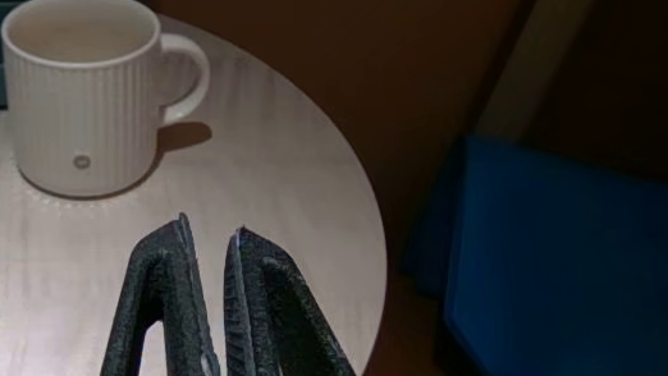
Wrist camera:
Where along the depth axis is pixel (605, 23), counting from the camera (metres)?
The camera is 0.846 meters from pixel (605, 23).
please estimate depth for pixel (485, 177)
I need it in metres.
It's roughly 0.841 meters from the lens.
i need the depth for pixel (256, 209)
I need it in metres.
0.498 meters from the camera.
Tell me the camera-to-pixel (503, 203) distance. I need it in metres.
Somewhere near 0.836 meters.
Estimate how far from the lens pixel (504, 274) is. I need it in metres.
Somewhere near 0.809 meters.
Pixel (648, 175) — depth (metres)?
0.953 meters.
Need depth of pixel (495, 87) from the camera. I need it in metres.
Estimated at 0.910 meters.
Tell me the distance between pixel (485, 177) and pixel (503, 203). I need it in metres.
Roughly 0.031 meters in a straight line.
